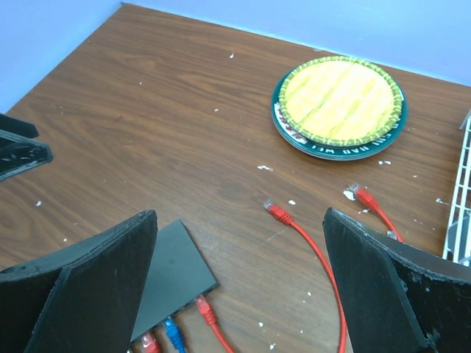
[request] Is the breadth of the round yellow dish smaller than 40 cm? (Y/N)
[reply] Y
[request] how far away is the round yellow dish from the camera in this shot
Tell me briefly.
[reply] The distance between the lens and the round yellow dish is 45.1 cm.
